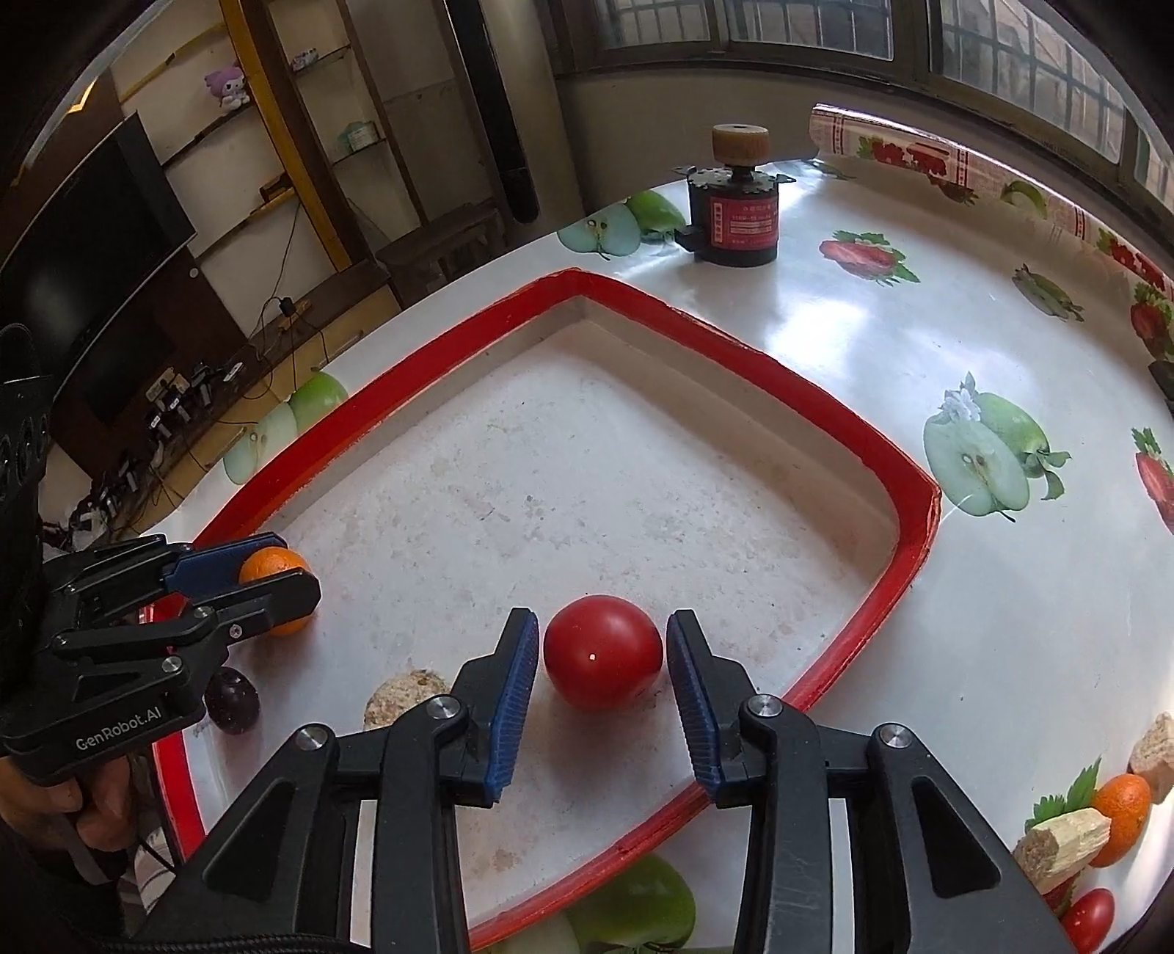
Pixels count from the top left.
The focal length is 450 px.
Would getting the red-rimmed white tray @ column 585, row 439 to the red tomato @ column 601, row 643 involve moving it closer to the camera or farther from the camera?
closer
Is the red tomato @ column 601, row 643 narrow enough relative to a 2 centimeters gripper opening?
No
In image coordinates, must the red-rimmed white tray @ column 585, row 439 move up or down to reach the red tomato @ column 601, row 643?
down
